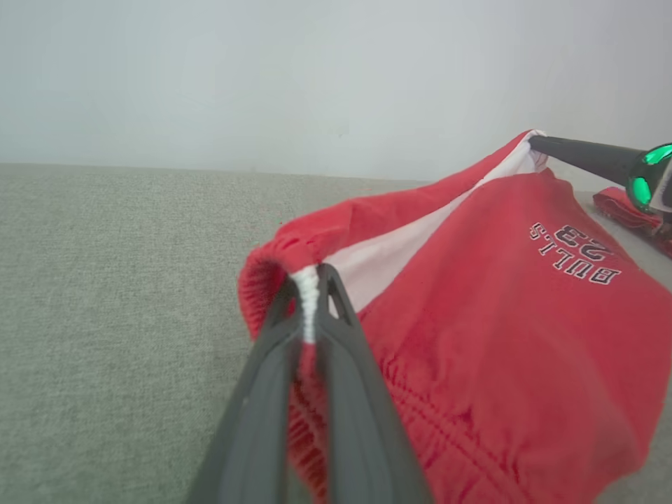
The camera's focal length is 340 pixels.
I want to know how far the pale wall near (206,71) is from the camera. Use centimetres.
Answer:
Relative to the camera, the pale wall near (206,71) sits at a depth of 37.7 centimetres.
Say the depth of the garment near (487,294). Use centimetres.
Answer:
The camera is separated from the garment near (487,294) by 19.7 centimetres.
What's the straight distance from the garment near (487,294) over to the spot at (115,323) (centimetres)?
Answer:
The garment near (487,294) and the spot at (115,323) are 19.2 centimetres apart.
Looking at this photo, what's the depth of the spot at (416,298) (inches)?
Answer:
In this image, the depth of the spot at (416,298) is roughly 7.1 inches.
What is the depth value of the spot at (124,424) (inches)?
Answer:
Looking through the camera, the spot at (124,424) is about 4.3 inches away.
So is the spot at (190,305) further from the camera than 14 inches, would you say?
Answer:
No
